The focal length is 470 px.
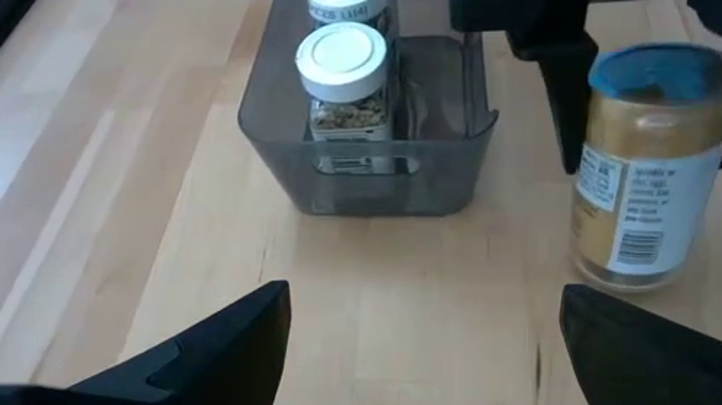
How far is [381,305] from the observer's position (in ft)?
0.90

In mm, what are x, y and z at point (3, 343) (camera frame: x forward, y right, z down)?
(289, -222, 88)

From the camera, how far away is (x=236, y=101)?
1.261 feet

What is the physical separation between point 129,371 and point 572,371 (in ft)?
0.77

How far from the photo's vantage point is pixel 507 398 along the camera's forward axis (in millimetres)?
236

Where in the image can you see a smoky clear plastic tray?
(266,101)

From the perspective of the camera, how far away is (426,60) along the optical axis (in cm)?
38.0

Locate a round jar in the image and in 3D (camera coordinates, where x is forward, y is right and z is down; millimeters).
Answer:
(646, 169), at (191, 118, -13)

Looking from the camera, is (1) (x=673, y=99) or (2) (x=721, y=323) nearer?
(1) (x=673, y=99)

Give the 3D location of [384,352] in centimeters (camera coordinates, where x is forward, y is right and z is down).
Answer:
(25.7, 1.3, 8.4)

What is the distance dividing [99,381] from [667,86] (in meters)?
0.21

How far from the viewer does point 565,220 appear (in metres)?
0.29

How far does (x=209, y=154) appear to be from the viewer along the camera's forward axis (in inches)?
14.02

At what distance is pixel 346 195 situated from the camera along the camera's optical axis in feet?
0.93

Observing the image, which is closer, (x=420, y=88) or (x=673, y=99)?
(x=673, y=99)

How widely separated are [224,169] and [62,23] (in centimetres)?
28.5

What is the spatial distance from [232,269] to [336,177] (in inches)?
3.69

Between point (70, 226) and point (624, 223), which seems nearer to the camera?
point (624, 223)

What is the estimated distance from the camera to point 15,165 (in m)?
0.37
